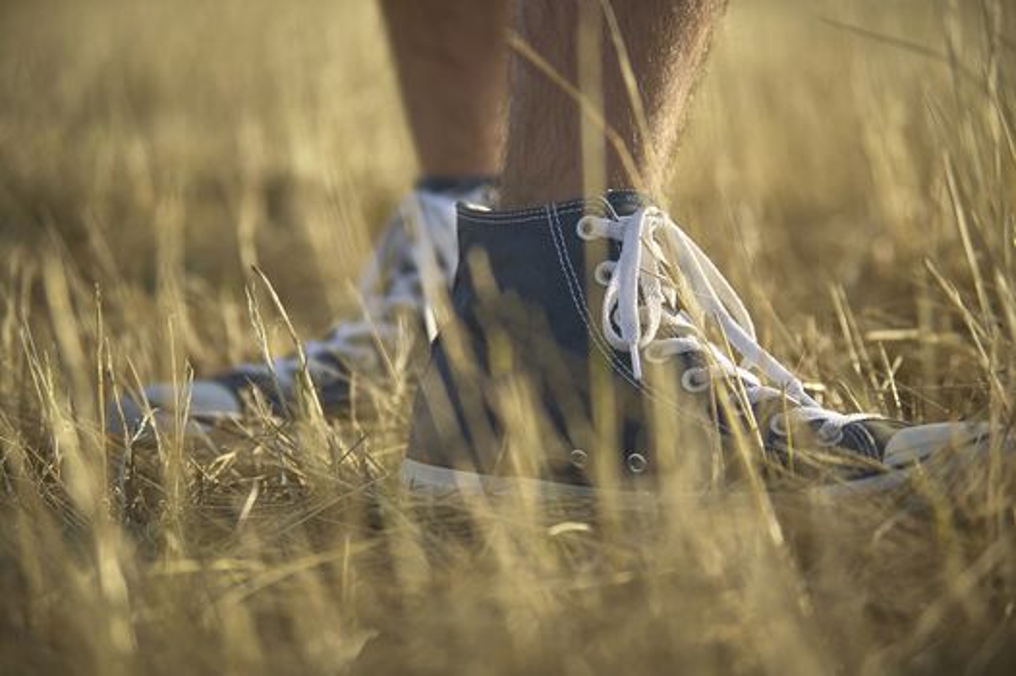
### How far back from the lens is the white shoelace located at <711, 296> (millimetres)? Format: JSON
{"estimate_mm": 854}

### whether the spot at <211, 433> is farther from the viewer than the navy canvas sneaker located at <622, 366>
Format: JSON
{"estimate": true}

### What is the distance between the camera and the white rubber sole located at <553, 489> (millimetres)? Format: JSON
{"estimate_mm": 830}

